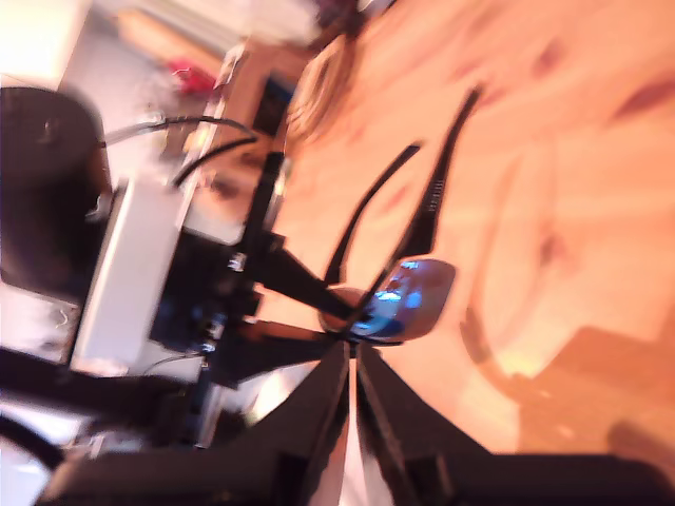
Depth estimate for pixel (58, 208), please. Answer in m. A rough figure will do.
approximately 0.20 m
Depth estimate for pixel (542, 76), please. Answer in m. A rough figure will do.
approximately 0.34 m
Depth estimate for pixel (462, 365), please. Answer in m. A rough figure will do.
approximately 0.31 m
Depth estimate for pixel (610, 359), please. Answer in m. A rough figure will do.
approximately 0.22 m
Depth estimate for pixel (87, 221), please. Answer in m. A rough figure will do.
approximately 0.21 m
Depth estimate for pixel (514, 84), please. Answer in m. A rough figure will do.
approximately 0.37 m
